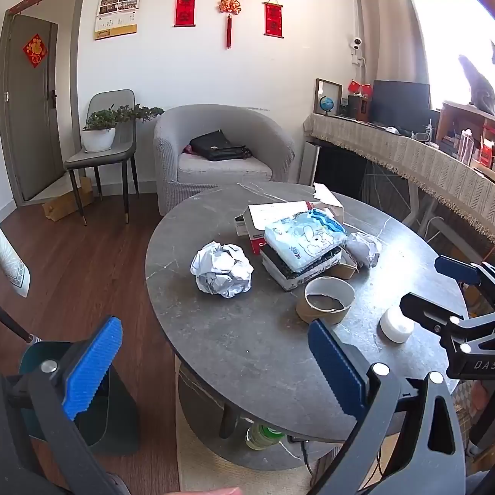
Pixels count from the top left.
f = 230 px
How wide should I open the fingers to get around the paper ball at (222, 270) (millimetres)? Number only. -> 56
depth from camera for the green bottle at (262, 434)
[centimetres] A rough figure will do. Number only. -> 29
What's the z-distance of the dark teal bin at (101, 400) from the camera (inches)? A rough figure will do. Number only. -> 21
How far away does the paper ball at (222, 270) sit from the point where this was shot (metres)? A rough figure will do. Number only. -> 0.19
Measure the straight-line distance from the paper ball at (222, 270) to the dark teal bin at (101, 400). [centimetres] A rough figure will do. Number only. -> 63
